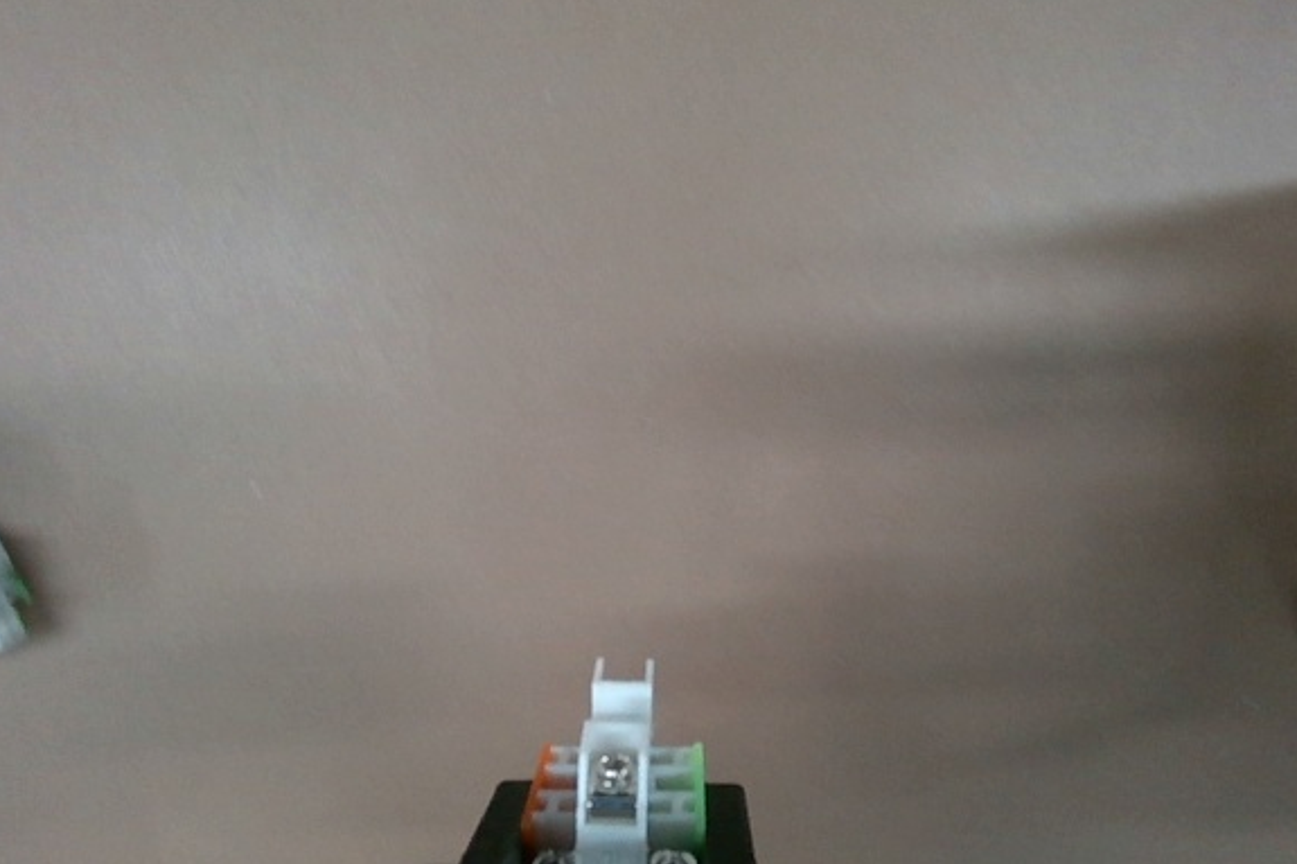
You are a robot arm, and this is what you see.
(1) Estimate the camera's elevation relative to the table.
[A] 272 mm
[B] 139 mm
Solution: [A] 272 mm
